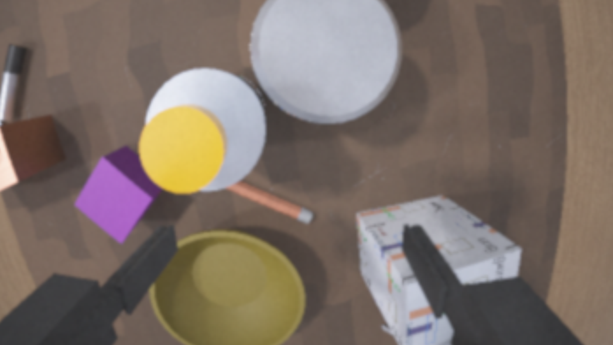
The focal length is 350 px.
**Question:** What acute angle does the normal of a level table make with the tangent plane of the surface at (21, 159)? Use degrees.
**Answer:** 0°

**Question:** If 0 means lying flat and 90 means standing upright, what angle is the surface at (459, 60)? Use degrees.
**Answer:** 0°

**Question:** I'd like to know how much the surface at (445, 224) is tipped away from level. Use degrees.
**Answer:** 90°

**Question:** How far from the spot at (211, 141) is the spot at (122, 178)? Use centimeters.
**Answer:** 14.4 centimetres

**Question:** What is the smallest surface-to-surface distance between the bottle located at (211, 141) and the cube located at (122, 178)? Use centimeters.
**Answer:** 4.5 centimetres

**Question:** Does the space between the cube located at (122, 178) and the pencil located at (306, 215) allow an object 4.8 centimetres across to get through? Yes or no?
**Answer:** no

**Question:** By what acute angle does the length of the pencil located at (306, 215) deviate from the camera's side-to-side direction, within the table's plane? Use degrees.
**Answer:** 26°

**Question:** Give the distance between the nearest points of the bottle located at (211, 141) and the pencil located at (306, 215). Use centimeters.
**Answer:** 1.6 centimetres

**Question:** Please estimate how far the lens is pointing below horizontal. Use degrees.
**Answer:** 74°

